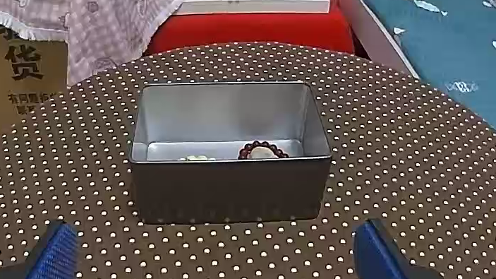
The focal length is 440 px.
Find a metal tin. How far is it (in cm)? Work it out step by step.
Position in the image: (183, 120)
Endpoints: (229, 82), (231, 221)
Apparent size = sqrt((231 - 229)**2 + (221 - 82)**2) = 139 px
True size ~ 11.8 cm
Distance = focal length * true size / apparent size = 440 * 11.8 / 139 = 37.4 cm
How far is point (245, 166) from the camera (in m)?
0.304
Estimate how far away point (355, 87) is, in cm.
49.5
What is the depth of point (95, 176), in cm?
38.3
